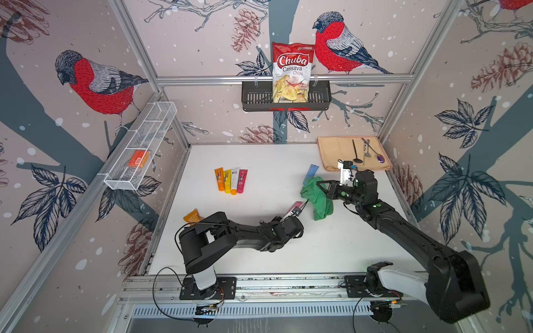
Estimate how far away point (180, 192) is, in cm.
102.8
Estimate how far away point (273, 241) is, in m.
0.623
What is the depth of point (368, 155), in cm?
115.2
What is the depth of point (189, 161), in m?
1.160
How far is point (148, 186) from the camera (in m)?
0.919
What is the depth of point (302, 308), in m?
0.711
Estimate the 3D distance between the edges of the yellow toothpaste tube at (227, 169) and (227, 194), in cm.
14.5
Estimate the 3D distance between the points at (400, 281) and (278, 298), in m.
0.411
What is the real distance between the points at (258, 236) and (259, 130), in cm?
75.4
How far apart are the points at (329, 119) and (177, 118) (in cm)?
86.3
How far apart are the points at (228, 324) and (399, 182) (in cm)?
102.9
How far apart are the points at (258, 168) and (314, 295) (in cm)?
63.2
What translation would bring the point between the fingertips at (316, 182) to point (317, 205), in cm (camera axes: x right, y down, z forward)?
0.1, 9.1, 0.0
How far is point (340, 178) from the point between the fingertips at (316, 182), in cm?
10.8
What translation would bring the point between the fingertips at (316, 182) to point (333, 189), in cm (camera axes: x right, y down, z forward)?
3.7, 1.5, -10.1
